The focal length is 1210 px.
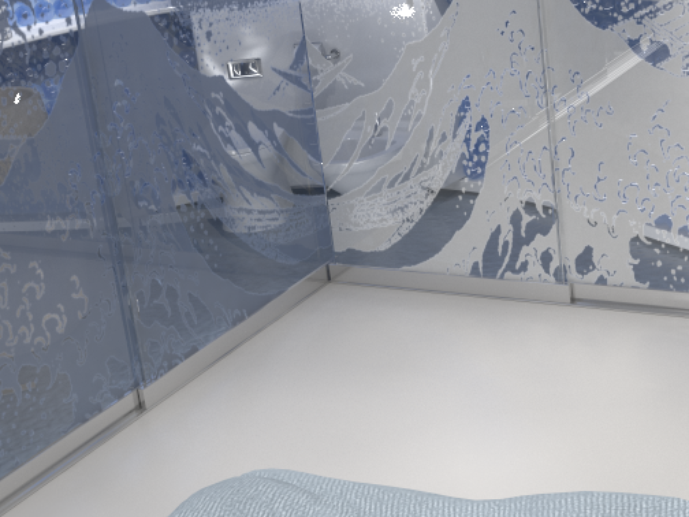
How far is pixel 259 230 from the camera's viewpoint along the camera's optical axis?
4071 mm

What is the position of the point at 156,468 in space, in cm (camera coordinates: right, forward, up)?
(-51, 331, -56)

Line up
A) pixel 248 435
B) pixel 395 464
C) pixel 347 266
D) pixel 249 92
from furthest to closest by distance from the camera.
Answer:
pixel 347 266
pixel 249 92
pixel 248 435
pixel 395 464

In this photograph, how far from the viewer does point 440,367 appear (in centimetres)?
368

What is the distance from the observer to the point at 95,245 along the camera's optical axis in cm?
344

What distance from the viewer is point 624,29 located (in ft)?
11.8

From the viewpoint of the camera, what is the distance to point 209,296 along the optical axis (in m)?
3.87

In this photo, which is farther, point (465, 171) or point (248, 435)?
point (465, 171)

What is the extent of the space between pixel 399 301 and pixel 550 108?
0.87 meters

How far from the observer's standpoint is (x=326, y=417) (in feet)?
11.4

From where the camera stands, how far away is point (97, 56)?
11.0ft

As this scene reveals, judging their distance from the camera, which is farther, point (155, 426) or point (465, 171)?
point (465, 171)

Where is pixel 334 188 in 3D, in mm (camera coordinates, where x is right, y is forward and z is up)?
(-37, 4313, 252)

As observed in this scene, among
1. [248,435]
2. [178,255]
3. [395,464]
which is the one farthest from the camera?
[178,255]

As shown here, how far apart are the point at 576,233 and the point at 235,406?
122 centimetres

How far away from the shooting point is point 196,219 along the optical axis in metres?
3.78

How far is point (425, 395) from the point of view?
3.51 meters

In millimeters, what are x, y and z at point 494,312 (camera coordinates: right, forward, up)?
(492, 4017, -175)

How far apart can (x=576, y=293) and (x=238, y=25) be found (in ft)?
4.61

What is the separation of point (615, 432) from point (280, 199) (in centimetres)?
150

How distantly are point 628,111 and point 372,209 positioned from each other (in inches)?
39.5

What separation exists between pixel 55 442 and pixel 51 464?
0.06 metres
